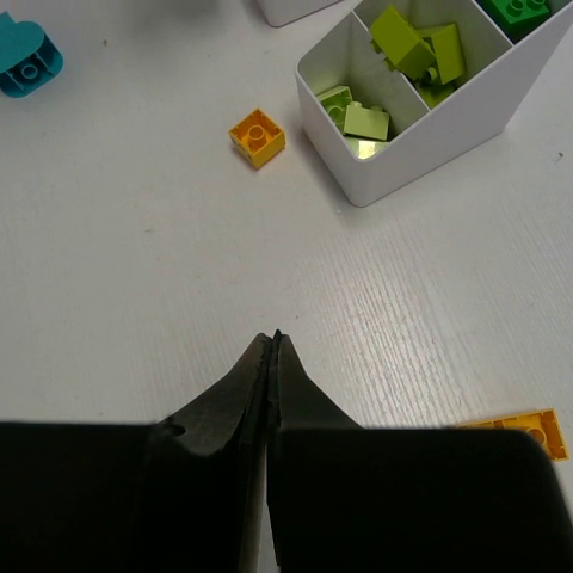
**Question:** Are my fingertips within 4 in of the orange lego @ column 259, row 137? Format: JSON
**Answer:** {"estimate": false}

